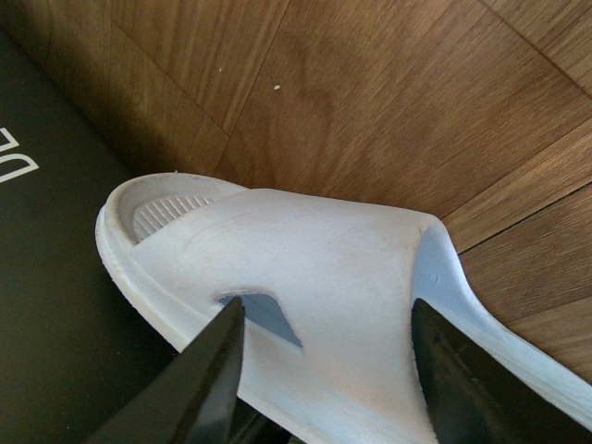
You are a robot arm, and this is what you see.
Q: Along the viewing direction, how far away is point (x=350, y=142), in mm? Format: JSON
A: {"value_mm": 160}
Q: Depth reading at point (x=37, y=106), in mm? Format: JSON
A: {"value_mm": 192}
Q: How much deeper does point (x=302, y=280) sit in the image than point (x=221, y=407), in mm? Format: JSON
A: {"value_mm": 25}
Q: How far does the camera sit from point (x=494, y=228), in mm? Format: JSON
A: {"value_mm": 139}
